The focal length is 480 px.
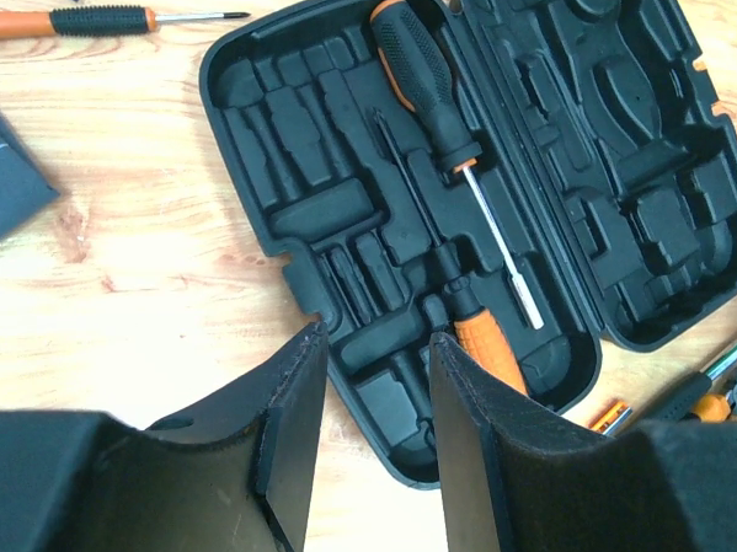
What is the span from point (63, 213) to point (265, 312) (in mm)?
110

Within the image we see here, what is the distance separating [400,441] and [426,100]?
0.18 meters

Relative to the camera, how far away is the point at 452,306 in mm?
262

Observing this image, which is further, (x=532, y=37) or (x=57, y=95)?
(x=532, y=37)

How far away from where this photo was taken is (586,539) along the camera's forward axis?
4.3 centimetres

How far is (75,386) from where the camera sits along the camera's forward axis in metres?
0.24

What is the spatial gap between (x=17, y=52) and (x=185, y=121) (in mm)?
82

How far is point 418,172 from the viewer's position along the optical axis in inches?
10.19

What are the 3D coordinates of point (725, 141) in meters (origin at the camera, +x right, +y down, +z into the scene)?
(0.231, -0.087, 0.303)

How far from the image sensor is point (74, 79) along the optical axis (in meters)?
0.24

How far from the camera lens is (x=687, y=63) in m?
0.30

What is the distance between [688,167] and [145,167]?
0.33 metres

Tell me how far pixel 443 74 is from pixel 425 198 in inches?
2.68

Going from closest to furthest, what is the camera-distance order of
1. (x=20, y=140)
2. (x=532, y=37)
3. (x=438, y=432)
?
(x=438, y=432) → (x=20, y=140) → (x=532, y=37)

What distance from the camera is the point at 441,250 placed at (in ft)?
0.85

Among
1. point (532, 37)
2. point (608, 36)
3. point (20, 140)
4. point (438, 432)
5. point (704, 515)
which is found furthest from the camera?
point (608, 36)

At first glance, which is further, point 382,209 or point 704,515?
point 382,209

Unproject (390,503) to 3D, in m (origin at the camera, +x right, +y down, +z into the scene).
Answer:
(0.013, 0.129, 0.271)

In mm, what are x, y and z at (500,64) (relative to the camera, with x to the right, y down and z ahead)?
(74, -119, 268)

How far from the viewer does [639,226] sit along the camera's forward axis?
293 millimetres

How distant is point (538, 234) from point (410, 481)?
15.1 cm

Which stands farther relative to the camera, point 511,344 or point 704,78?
point 704,78

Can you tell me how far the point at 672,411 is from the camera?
0.993 ft
